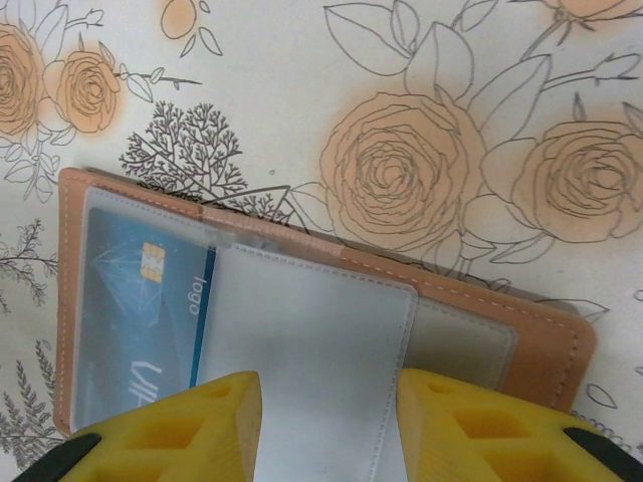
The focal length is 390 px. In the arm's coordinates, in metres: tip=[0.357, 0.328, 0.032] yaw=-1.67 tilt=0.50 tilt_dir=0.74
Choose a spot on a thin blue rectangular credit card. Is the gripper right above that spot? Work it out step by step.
Thin blue rectangular credit card: at (148, 276)
Spot straight below the gripper: (347, 367)
Offset right in the picture ~ -0.064 m
Offset up in the picture ~ 0.022 m
Picture right, in the arm's axes = (cos(yaw), sin(yaw)) = (cos(-1.67), sin(-1.67)) = (-0.099, -0.995)
Picture up, in the arm's axes = (-sin(yaw), cos(yaw)) = (0.995, -0.099)
Move = offset right * picture right + offset up * picture up = -0.064 * (-0.099, -0.995) + 0.022 * (0.995, -0.099) = (0.028, 0.062) m
New position = tip + move = (0.357, 0.328) + (0.028, 0.062) = (0.385, 0.390) m
Length of the move = sqrt(0.028**2 + 0.062**2) = 0.068 m
Lined up (within 0.02 m)? 0.068 >= 0.02, so no
